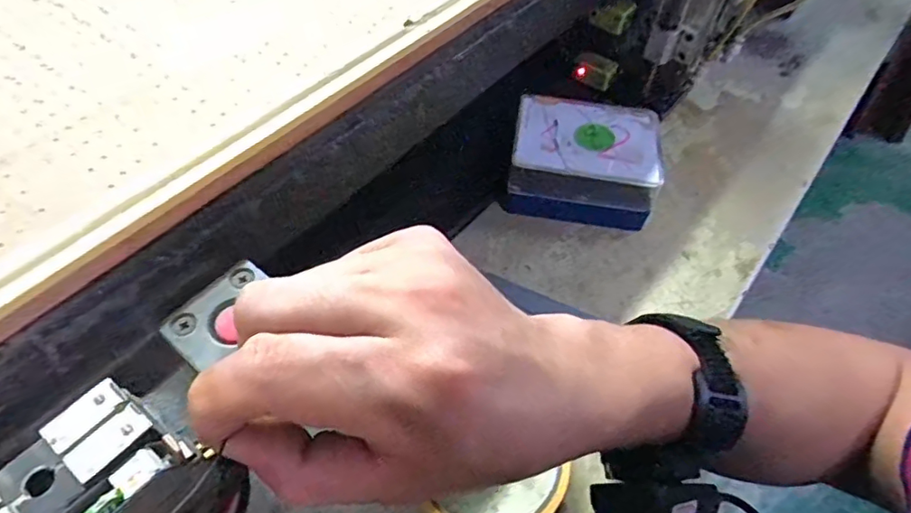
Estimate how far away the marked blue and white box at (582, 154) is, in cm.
42.6
